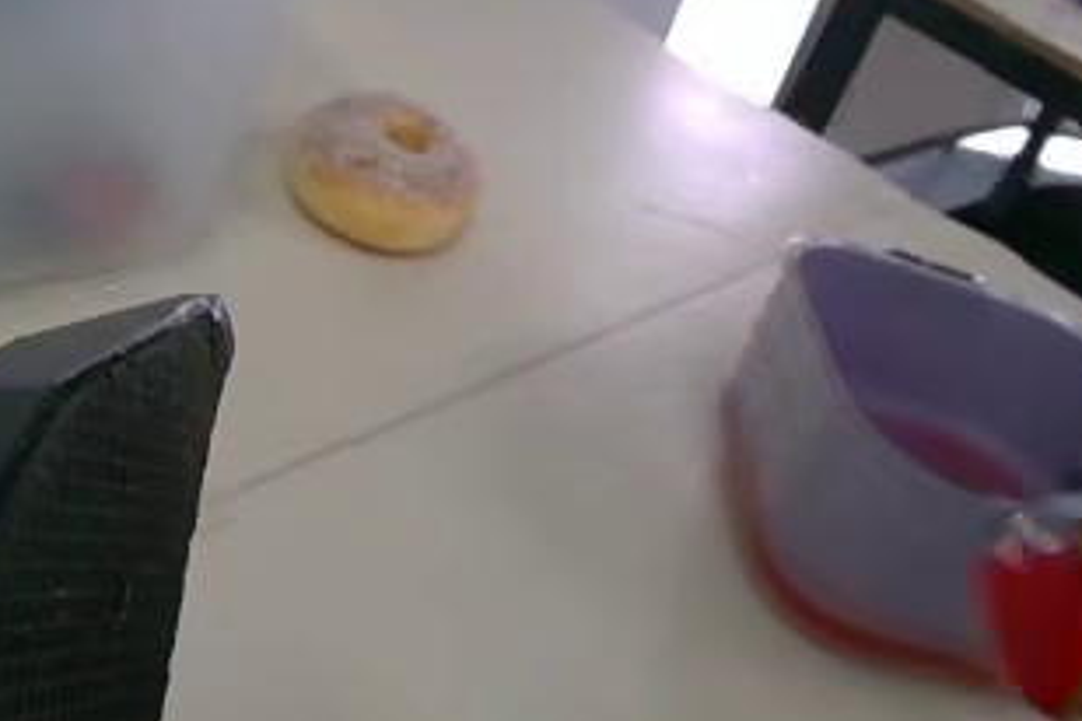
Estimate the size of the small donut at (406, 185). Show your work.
Actual size ≈ 7.6 cm
Opposite edges: (296, 130), (471, 218)
Size in pixels = √((471 - 296)² + (218 - 130)²) = 196 px
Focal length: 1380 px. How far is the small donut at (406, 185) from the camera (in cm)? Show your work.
Depth = focal length · actual size / size in pixels = 1380 · 7.6 / 196 = 53.5 cm
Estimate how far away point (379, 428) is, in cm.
43.5
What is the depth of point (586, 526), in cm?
42.9
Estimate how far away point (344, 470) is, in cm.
41.1
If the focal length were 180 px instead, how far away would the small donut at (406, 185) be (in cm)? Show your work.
Depth = focal length · actual size / size in pixels = 180 · 7.6 / 196 = 7.0 cm
